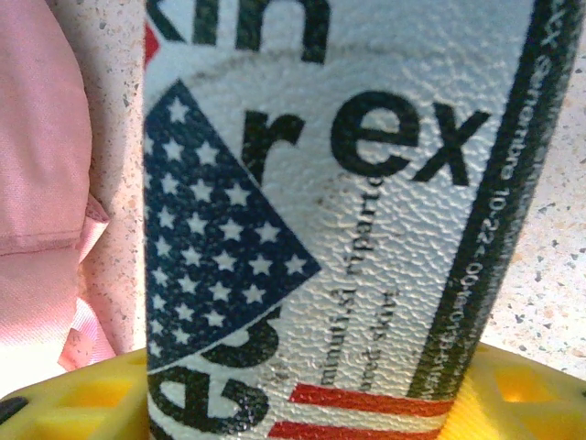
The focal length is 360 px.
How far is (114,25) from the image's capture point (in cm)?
16.5

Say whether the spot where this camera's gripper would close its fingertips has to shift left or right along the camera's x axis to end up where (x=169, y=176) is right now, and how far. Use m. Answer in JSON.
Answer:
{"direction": "left", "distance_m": 0.017}

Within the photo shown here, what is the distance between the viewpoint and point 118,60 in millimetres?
167

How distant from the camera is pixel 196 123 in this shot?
0.143 ft

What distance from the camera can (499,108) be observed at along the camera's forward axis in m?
0.04

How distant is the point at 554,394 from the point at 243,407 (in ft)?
0.18

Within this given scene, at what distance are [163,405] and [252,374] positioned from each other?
1.6 cm

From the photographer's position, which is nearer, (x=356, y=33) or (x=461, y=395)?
(x=356, y=33)

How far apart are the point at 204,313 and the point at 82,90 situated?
0.17m

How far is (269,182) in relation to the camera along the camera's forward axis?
0.153 feet

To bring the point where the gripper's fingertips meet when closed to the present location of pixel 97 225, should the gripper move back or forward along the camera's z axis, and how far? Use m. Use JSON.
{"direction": "forward", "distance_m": 0.092}

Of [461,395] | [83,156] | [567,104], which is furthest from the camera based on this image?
[83,156]

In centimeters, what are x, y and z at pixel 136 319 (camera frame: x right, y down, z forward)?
(-8.3, 5.0, 18.8)

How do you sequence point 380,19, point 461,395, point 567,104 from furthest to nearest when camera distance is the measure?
point 567,104 > point 461,395 > point 380,19

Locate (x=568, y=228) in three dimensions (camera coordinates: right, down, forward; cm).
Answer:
(9.3, 0.2, 12.0)

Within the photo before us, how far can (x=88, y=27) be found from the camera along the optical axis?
0.557ft

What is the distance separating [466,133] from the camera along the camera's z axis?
4.6 centimetres

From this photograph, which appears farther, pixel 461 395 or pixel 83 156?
pixel 83 156

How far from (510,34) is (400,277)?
0.03 metres

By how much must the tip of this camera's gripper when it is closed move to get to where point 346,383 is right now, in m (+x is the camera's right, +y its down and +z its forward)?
(0.007, -0.009, -0.036)

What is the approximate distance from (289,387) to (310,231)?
2.6cm

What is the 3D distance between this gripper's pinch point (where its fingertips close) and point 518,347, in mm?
90

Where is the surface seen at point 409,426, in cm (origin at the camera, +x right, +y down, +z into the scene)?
(2.0, 3.5, 6.2)

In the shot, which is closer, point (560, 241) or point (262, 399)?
point (262, 399)

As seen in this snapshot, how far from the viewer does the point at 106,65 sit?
0.557 feet

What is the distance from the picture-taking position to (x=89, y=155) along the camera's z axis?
18.1 centimetres
